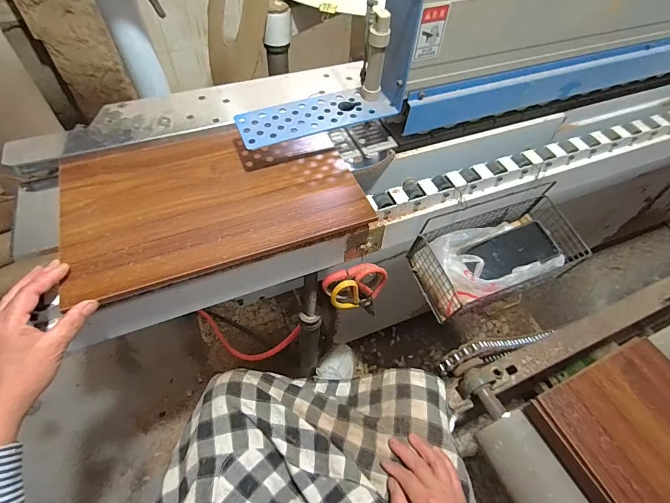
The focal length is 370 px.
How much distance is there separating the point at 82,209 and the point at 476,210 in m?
0.575

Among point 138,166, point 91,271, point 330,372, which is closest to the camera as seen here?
point 91,271

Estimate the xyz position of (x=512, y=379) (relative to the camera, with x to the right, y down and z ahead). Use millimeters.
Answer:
(335, 242, 704)

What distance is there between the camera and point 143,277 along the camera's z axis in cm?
43.1

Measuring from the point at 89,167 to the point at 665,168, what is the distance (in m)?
1.506

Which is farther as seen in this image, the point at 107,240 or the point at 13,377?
the point at 107,240

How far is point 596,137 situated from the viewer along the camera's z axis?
651mm

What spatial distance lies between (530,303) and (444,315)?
1.150 meters

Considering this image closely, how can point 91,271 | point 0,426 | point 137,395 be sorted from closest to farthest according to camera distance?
1. point 0,426
2. point 91,271
3. point 137,395

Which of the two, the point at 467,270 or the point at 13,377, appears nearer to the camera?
the point at 13,377

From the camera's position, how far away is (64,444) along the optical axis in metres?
1.175

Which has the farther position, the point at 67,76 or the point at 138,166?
the point at 67,76

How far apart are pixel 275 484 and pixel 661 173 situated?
55.30 inches

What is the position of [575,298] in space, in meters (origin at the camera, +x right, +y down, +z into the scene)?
(1.012, 0.199, 1.572)

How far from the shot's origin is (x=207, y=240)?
46.5cm

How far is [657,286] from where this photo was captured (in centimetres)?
86.6

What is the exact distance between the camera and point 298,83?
2.160 ft

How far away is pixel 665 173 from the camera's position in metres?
1.184

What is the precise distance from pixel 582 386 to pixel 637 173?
0.844 metres

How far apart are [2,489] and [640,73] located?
3.650 ft

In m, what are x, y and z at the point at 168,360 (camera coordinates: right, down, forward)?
(-0.585, 0.382, 1.307)

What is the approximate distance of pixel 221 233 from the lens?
47.3 centimetres

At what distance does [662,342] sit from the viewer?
0.698 metres
